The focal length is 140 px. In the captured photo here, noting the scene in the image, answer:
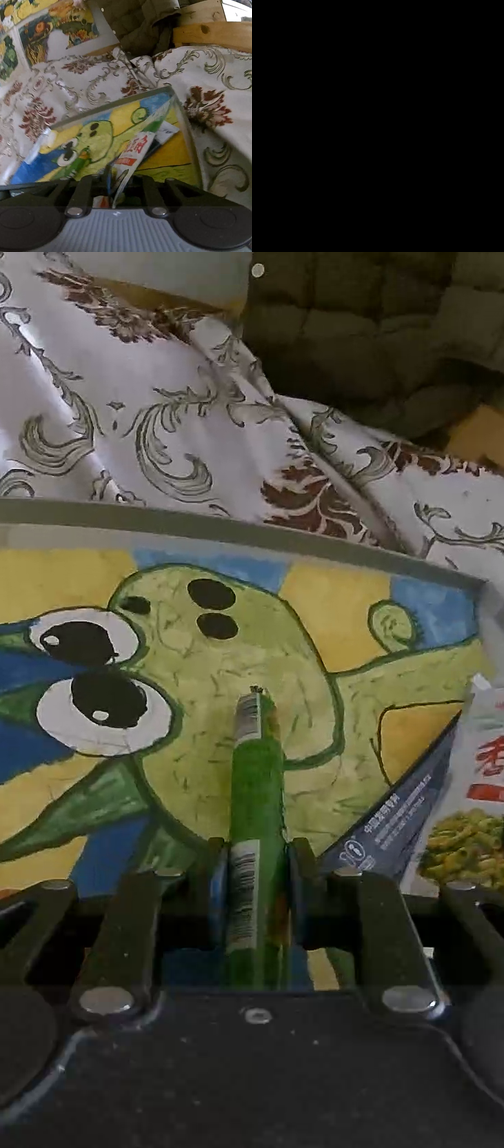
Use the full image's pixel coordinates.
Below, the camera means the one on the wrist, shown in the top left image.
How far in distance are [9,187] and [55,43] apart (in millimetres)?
973

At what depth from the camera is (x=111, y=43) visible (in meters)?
0.85

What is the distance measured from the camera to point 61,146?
331 mm

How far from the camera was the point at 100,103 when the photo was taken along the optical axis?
406 mm

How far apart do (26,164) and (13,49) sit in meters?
0.96

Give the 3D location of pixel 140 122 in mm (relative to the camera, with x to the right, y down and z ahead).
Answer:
(28, -7, 278)

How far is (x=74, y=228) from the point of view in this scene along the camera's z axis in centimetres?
4.0

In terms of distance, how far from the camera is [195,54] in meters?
0.26

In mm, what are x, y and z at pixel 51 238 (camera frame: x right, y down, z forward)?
(-25, 38, 33)

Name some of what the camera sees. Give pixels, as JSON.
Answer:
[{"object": "packet", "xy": [133, 155]}]

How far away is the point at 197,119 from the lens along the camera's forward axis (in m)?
0.18

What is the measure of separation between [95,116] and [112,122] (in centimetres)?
6.2

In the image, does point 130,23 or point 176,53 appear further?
point 130,23

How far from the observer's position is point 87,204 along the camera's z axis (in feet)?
0.19

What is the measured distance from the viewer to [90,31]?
78.6cm

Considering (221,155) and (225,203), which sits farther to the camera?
(221,155)

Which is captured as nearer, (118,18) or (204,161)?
(204,161)

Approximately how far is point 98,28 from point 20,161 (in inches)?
35.00
